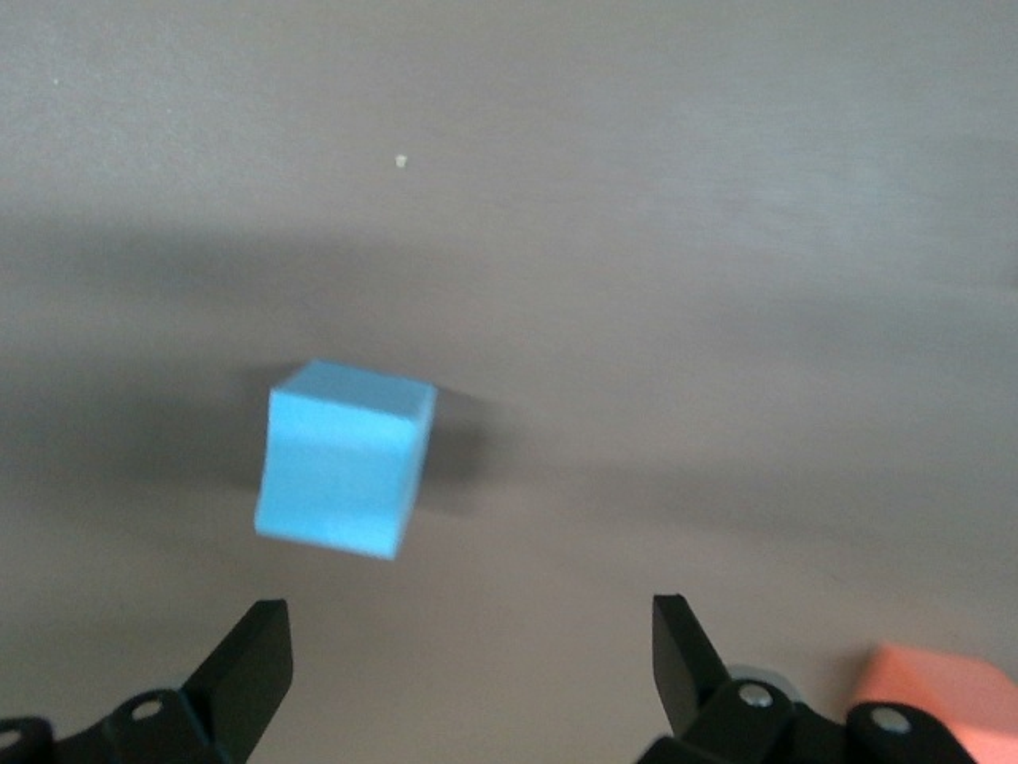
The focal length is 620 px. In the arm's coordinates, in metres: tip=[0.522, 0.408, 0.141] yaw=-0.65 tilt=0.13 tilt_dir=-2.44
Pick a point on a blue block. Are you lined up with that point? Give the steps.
Blue block: pixel (341, 459)
Spot straight below the gripper: (496, 437)
Gap right in the picture ≈ -0.056 m
Gap up in the picture ≈ 0.013 m, ignoring height (the point only appears below the landing spot because of the viewpoint)
Picture right, in the arm's axes = (cos(yaw), sin(yaw)) = (cos(-0.65), sin(-0.65)) = (0.796, -0.605)
Picture up, in the arm's axes = (-sin(yaw), cos(yaw)) = (0.605, 0.796)
Move = gap right × picture right + gap up × picture up = -0.056 × (0.796, -0.605) + 0.013 × (0.605, 0.796) = (-0.037, 0.044) m
Goal = tip + move = (0.522, 0.408) + (-0.037, 0.044) = (0.485, 0.452) m
Length of the move = √((-0.037)² + 0.044²) = 0.057 m
Lined up (within 0.02 m)? 0.057 ≥ 0.02, so no
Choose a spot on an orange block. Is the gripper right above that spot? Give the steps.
Orange block: pixel (940, 701)
Spot straight below the gripper: (496, 437)
Gap right in the picture ≈ 0.222 m
Gap up in the picture ≈ -0.134 m
Picture right, in the arm's axes = (cos(yaw), sin(yaw)) = (cos(-0.65), sin(-0.65)) = (0.796, -0.605)
Picture up, in the arm's axes = (-sin(yaw), cos(yaw)) = (0.605, 0.796)
Move = gap right × picture right + gap up × picture up = 0.222 × (0.796, -0.605) + (-0.134) × (0.605, 0.796) = (0.096, -0.241) m
Goal = tip + move = (0.522, 0.408) + (0.096, -0.241) = (0.618, 0.167) m
Length of the move = √(0.096² + (-0.241)²) = 0.259 m
Lined up (within 0.02 m)? 0.259 ≥ 0.02, so no
